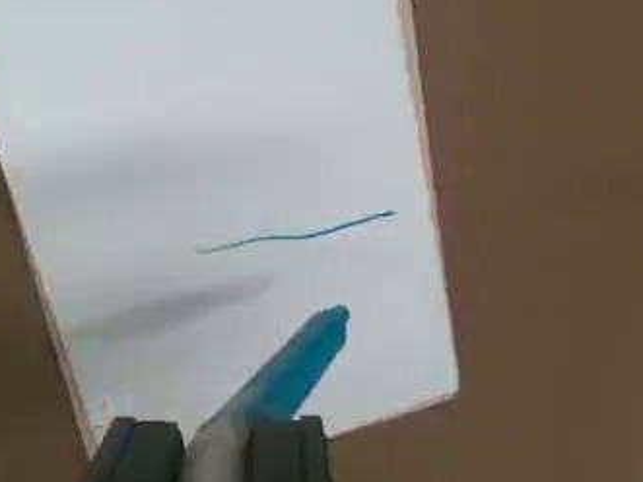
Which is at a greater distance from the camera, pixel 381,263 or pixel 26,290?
Pixel 381,263 sits farther back.

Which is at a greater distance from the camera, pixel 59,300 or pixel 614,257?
Pixel 614,257 sits farther back.

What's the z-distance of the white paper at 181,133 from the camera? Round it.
Looks like 38 centimetres.

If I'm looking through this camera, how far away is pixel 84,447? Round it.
Pixel 84,447 sits about 41 centimetres away.

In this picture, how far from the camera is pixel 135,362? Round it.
Around 40 centimetres.

